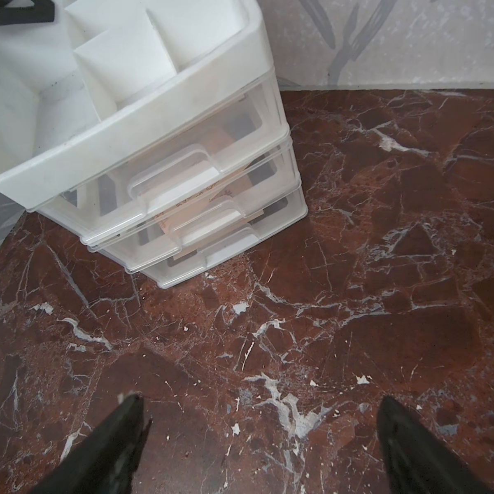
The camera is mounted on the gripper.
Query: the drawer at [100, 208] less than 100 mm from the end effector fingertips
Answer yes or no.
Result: No
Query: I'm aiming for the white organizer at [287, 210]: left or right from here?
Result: Right
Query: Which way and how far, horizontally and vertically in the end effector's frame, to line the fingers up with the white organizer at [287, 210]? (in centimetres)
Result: 3.5 cm right, 3.1 cm down
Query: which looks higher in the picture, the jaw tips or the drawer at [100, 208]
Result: The drawer at [100, 208]
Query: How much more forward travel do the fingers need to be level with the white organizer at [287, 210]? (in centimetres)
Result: About 28.1 cm
